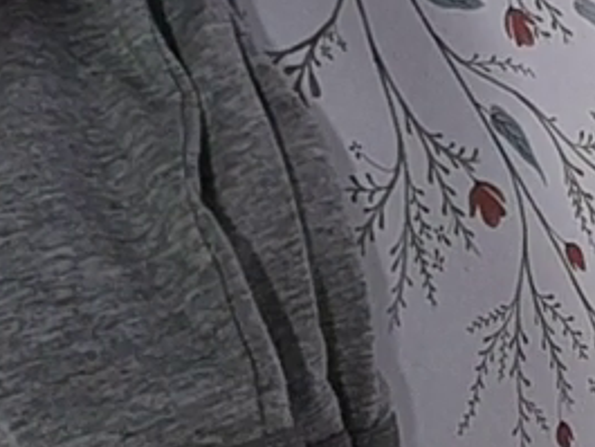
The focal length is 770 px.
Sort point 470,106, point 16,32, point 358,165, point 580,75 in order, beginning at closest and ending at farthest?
point 16,32 → point 358,165 → point 470,106 → point 580,75

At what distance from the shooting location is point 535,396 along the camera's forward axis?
22.9 centimetres

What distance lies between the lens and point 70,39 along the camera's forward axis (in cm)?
16.9

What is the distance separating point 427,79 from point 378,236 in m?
0.06

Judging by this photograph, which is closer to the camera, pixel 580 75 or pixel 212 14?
pixel 212 14

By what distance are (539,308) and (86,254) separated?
0.497ft

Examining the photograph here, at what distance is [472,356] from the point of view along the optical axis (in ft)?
0.73

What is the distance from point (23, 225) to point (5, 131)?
0.93 inches

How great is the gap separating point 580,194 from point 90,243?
180 mm

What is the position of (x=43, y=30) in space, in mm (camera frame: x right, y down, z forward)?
(-59, -44, 167)

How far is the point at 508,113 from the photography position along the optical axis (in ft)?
0.83

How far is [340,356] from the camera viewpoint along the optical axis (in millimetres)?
172

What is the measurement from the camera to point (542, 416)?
0.23 meters

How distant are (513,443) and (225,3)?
6.00 inches

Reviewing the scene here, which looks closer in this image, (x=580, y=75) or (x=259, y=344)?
(x=259, y=344)

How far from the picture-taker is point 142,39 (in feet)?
0.55

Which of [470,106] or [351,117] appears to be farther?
[470,106]

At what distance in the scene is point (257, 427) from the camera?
0.15 meters

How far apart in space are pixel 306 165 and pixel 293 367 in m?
0.05

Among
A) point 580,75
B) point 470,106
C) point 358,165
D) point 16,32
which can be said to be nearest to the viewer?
point 16,32

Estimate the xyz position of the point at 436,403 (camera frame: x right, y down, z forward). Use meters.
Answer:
(0.039, 0.052, 0.212)

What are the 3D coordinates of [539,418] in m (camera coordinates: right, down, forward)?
(0.076, 0.062, 0.228)

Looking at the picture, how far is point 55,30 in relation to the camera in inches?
6.61
